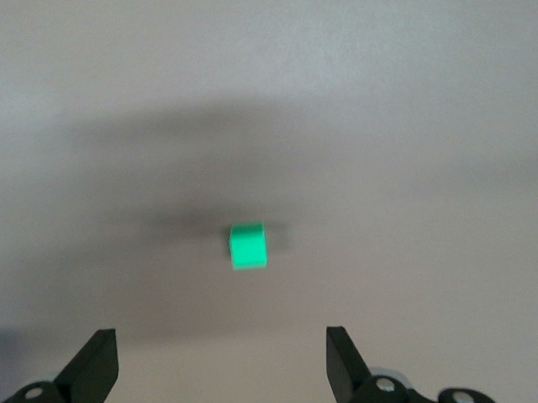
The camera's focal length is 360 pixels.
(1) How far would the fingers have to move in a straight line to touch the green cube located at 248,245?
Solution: approximately 21.4 cm
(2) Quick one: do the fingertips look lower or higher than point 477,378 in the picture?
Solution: higher
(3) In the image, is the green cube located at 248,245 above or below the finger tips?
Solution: above
